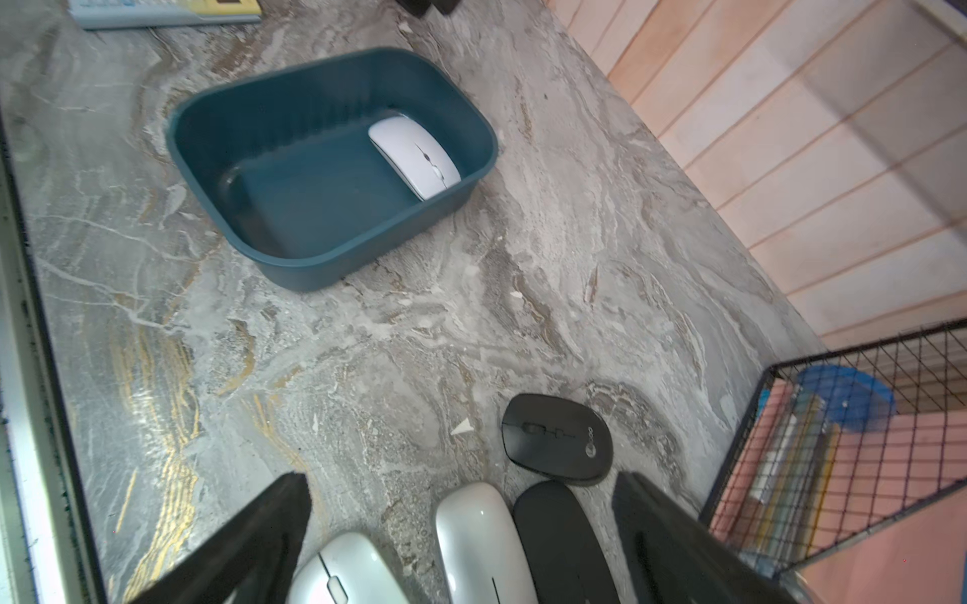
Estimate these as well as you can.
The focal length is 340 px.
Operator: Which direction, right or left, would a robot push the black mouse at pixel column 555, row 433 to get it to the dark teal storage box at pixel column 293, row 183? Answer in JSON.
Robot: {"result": "left"}
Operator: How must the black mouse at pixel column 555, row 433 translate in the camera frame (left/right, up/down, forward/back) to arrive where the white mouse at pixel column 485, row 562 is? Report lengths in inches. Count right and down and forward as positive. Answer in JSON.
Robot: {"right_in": -2.3, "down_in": 2.5, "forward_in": -1.6}
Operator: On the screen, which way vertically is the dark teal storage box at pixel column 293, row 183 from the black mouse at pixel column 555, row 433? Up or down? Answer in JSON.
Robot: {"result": "up"}
